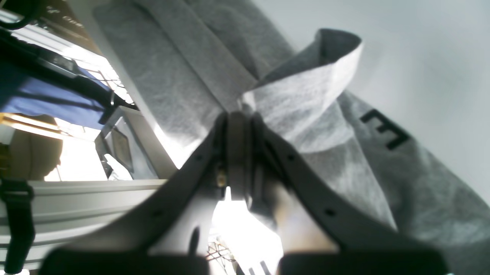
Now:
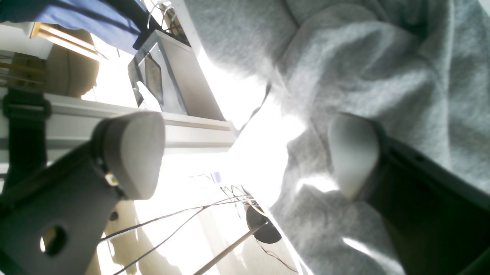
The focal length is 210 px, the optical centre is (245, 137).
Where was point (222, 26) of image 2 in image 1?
[169, 106]
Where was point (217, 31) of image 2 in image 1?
[165, 110]
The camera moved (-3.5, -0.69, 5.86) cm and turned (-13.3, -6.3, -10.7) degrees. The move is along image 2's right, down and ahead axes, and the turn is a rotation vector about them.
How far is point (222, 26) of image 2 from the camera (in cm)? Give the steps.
In image 1: (169, 106)
Lens distortion: small
With the camera's turn undone = (169, 106) rotated by (13.3, 6.3, 10.7) degrees = (202, 43)
Shift in x = 202 − 222 = -20 px
Pixels from centre = 202 − 245 = -43 px
Depth = (focal length × move right − pixels from centre × move ahead) ÷ shift = (210 × (-3.5) − (-43) × 5.86) ÷ (-20) = (-735 − (-251.98)) ÷ (-20) = -483.02 ÷ (-20) = 24.2 cm
